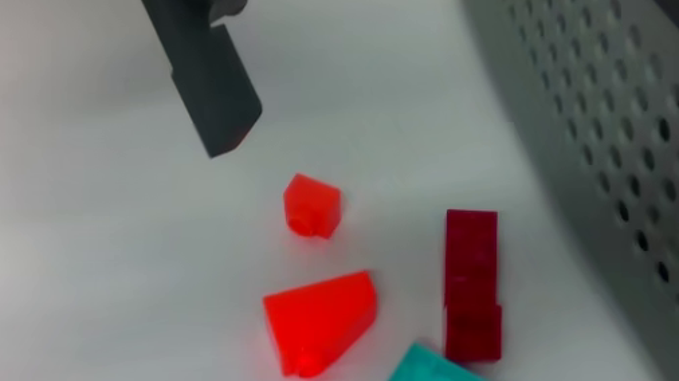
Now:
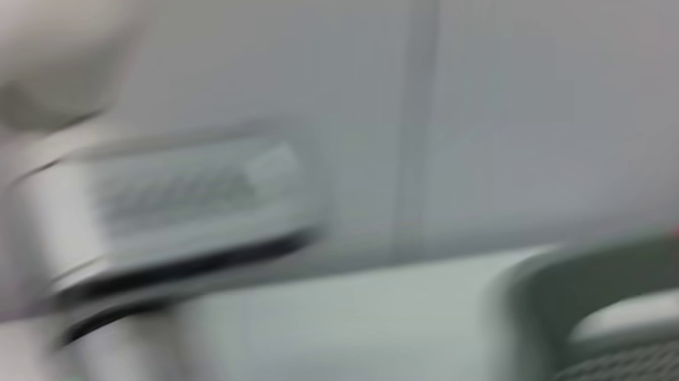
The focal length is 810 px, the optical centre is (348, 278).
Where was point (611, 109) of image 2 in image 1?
out of view
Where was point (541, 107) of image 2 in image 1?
out of view
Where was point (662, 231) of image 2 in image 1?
out of view
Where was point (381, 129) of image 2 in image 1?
out of view
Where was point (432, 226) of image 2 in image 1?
out of view
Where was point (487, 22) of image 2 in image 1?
out of view
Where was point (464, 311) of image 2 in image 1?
out of view
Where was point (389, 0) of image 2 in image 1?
out of view
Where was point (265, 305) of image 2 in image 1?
out of view
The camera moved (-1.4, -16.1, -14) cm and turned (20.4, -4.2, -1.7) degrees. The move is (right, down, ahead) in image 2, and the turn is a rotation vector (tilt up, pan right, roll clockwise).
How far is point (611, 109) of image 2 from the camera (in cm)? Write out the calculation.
Same point in image 1: out of view, so can't triangulate
Depth ≈ 68.7 cm
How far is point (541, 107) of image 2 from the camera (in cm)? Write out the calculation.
Same point in image 1: out of view, so can't triangulate
Depth ≈ 67.3 cm
